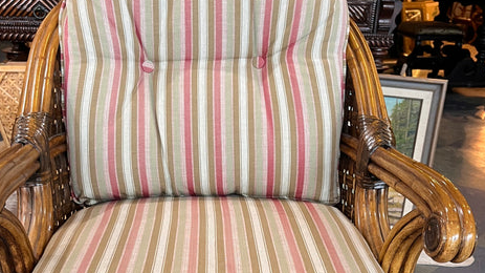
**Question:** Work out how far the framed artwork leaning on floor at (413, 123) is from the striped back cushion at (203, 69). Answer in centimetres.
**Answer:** 102.0 cm

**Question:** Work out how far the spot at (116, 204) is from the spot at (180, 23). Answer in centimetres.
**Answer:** 34.3 cm

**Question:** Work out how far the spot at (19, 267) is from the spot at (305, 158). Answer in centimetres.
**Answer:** 53.9 cm

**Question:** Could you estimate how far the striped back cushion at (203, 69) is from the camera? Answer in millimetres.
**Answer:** 1625 mm

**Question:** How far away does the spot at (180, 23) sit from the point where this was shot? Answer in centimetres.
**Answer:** 160.0 cm

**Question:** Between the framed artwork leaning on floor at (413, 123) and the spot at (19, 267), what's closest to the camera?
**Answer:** the spot at (19, 267)

